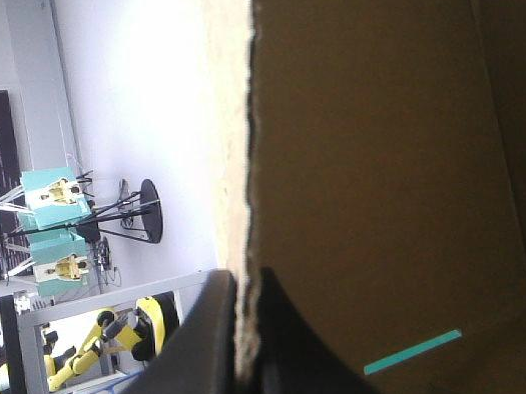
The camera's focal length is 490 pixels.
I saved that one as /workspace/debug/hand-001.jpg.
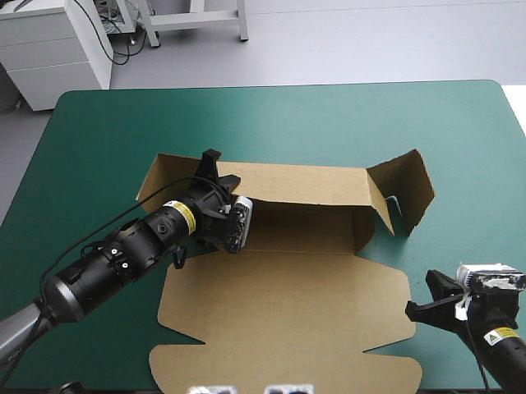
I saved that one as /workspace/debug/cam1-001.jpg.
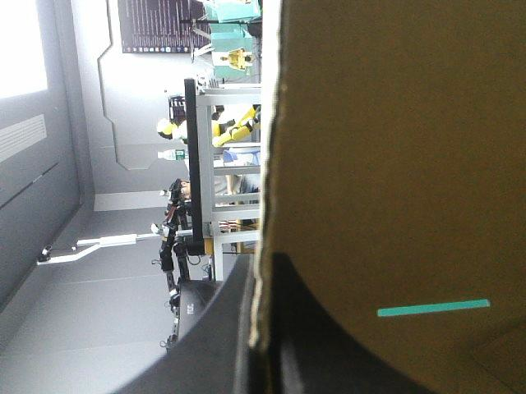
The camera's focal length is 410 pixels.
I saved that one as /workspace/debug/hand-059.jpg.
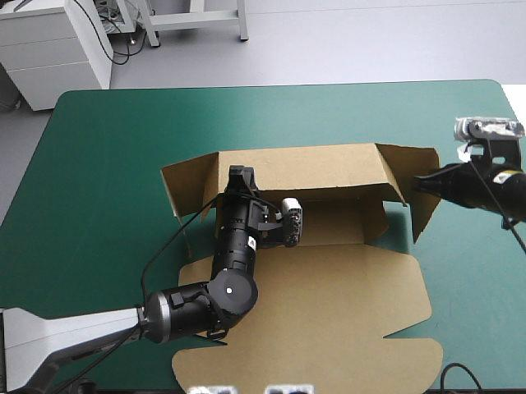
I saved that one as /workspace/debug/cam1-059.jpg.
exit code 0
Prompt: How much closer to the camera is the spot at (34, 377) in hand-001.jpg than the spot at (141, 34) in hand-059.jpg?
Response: 336 cm

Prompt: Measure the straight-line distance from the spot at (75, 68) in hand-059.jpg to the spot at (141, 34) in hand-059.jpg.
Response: 89 cm

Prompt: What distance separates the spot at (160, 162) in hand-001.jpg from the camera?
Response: 317 cm

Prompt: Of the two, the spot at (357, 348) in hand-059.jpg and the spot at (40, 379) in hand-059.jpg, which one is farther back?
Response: the spot at (40, 379) in hand-059.jpg

